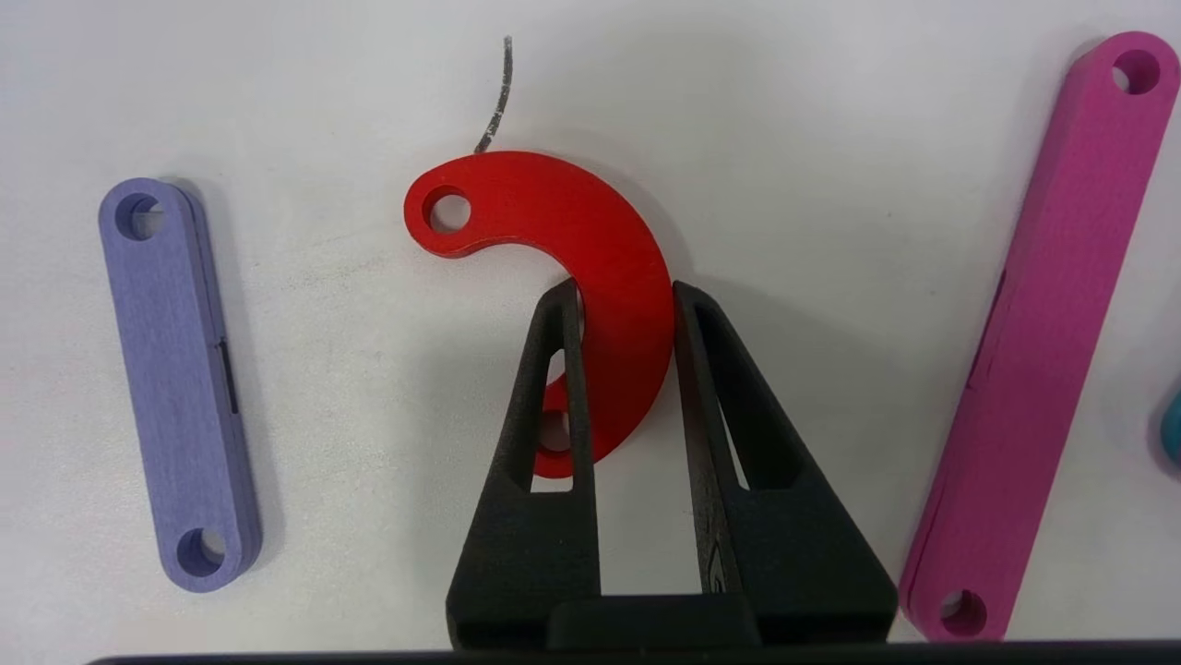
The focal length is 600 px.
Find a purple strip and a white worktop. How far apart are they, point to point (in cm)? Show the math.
Purple strip: pixel (179, 384), depth: about 12.3 cm
White worktop: pixel (370, 389), depth: about 12.8 cm
Gap across the image: about 3.8 cm
Depth gap = 12.8 - 12.3 = 0.5 cm
Total distance = sqrt(gap across the image^2 + depth gap^2) = sqrt(3.8^2 + 0.5^2) = 3.8 cm
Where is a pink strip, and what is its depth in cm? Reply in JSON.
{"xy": [1037, 343], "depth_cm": 11.5}
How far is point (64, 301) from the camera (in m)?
0.13
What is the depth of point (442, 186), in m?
0.12
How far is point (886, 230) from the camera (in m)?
0.12
